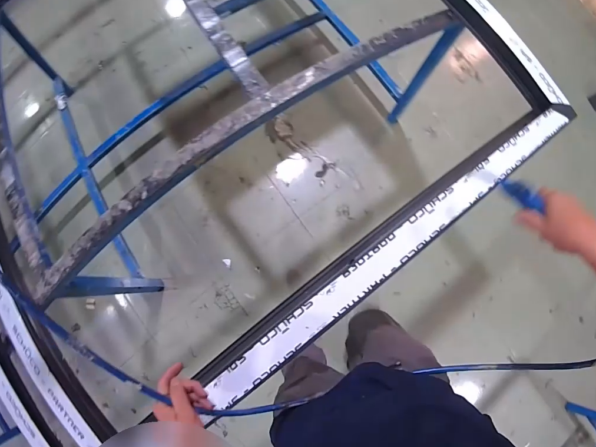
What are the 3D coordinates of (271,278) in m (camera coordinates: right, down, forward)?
(-0.108, 0.215, 1.442)

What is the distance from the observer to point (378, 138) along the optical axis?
1545 mm

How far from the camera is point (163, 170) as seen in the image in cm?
68.0

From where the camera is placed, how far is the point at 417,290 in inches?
55.29

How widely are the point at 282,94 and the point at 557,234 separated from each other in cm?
56.6

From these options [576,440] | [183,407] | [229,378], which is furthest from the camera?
[576,440]

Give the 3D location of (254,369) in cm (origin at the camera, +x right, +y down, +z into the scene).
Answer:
(-8.3, 24.1, 57.7)

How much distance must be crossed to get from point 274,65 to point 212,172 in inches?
23.67

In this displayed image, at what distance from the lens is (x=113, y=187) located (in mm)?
1425

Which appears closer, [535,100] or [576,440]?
[535,100]

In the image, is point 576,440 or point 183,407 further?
point 576,440

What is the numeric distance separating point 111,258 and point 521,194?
1386mm

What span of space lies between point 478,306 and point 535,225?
119.3 centimetres

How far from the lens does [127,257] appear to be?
1.268m

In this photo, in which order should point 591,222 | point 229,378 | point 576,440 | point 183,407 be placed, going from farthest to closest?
point 576,440
point 229,378
point 183,407
point 591,222

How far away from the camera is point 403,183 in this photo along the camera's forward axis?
152.9 cm

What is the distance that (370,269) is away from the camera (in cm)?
61.0

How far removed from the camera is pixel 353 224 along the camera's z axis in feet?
4.918

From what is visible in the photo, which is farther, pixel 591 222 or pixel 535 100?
pixel 535 100

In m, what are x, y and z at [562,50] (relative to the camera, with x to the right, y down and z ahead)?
(1.499, -1.115, 1.575)

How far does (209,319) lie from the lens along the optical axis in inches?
54.88

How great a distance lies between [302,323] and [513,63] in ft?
2.512

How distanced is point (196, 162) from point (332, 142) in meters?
0.945
